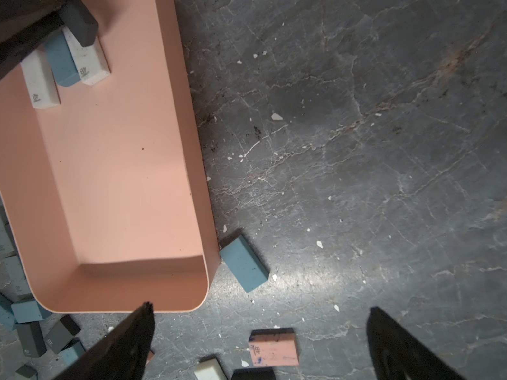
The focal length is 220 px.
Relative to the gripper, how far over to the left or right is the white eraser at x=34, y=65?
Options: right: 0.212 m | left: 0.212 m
left: 0.212 m
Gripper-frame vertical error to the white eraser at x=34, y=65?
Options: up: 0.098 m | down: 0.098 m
up: 0.098 m
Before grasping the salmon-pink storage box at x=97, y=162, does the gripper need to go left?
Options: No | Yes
Yes
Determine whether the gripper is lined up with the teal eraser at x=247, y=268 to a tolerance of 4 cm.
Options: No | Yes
No
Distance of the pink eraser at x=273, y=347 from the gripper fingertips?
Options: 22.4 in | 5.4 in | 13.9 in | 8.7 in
5.4 in
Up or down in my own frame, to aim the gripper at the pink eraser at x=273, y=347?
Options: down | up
down
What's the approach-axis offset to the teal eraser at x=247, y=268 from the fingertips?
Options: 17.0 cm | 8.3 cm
8.3 cm
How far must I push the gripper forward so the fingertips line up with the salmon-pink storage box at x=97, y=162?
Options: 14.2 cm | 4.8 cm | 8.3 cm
14.2 cm
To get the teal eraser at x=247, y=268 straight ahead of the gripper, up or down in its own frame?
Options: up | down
down
